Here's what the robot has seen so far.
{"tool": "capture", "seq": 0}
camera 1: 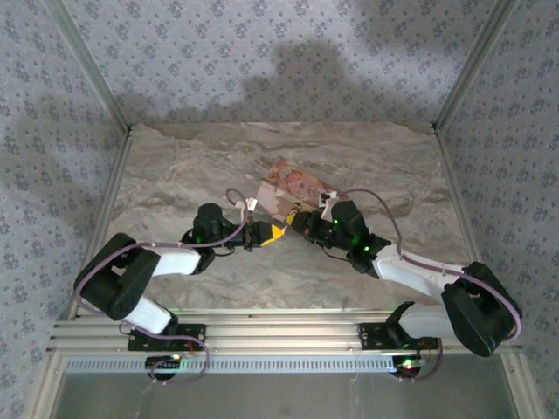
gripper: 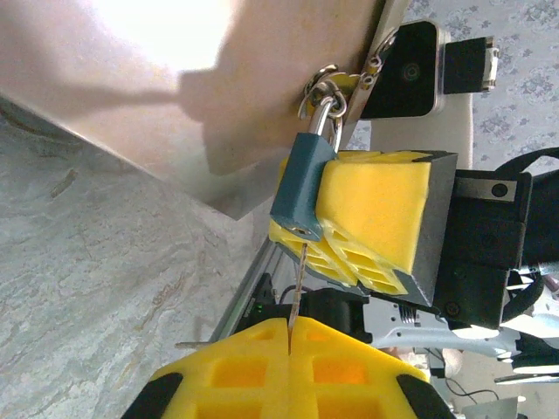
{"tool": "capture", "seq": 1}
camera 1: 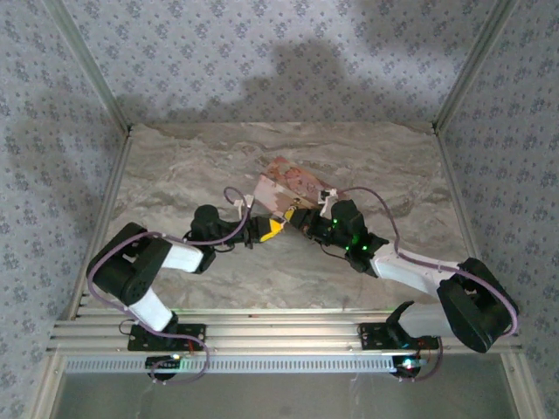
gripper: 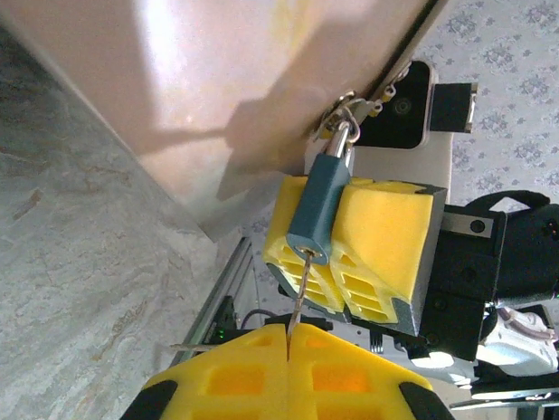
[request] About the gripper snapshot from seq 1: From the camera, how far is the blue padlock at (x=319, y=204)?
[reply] 3.7 inches
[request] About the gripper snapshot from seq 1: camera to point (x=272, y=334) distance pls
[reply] 3.2 inches
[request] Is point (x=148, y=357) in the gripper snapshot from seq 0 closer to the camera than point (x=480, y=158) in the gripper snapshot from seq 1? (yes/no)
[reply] yes
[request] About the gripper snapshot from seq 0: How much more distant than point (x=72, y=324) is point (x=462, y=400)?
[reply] 24.5 inches
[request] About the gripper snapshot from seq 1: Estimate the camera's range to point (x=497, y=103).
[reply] 25.2 inches
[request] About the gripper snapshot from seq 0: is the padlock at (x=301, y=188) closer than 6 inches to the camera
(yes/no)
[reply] yes
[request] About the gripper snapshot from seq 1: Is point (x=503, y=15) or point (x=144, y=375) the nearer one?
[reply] point (x=144, y=375)
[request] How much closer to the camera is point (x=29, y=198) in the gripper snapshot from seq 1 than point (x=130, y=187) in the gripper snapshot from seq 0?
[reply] 2.4 inches
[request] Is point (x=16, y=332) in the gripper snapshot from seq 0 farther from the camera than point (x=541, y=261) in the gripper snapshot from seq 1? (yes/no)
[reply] no
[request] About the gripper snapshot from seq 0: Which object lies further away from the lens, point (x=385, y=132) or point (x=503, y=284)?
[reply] point (x=385, y=132)
